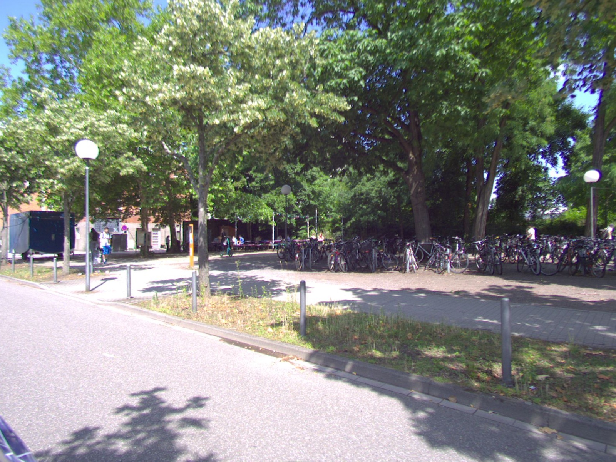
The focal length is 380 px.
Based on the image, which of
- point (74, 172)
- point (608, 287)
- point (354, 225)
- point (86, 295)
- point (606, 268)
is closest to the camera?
point (608, 287)

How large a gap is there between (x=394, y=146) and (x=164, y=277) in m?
9.14

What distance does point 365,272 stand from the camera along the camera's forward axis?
1327 centimetres

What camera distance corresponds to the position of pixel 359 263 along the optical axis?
13792mm

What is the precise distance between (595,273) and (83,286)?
1542 cm

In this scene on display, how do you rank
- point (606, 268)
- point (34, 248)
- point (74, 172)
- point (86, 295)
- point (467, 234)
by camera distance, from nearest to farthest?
point (86, 295) < point (74, 172) < point (606, 268) < point (34, 248) < point (467, 234)

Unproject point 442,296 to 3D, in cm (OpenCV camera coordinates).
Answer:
(287, 135, 827)

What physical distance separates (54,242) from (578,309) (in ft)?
87.1

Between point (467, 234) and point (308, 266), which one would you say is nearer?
point (308, 266)

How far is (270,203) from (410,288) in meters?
22.8

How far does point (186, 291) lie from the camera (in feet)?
32.0

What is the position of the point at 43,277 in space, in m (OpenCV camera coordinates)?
(-9.87, 1.67, 14.08)

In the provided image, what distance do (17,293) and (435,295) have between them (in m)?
11.2

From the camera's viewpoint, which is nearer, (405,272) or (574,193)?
(405,272)

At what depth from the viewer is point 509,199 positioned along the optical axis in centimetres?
3256

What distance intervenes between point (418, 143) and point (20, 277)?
1547 cm

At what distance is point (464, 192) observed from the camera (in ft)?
88.7

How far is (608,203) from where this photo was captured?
25.4 metres

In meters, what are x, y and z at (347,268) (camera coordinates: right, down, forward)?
(1.38, 1.29, 13.67)

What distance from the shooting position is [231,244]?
106ft

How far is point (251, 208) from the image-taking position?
107 ft

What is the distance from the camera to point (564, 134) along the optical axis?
24744 mm

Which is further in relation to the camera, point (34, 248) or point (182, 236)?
point (182, 236)
